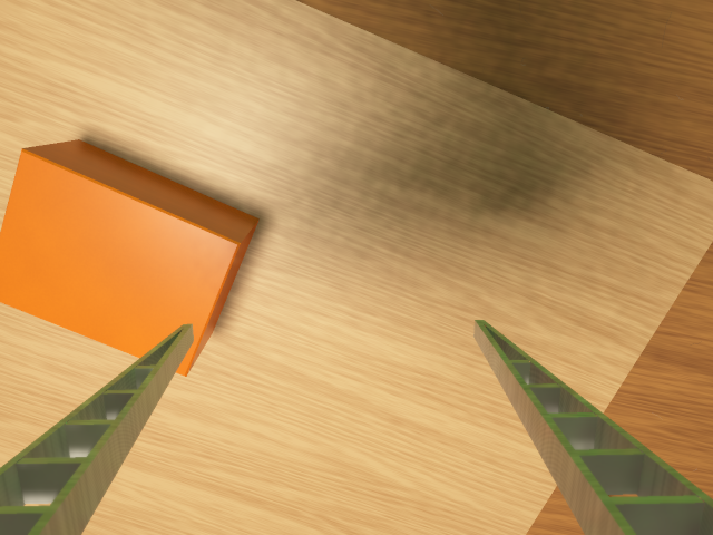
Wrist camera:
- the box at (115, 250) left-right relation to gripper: left
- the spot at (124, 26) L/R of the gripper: left
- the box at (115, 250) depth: 0.207 m
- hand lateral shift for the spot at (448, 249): right by 0.053 m
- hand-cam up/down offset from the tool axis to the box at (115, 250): up by 0.011 m
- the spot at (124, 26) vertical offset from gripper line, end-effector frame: up by 0.096 m
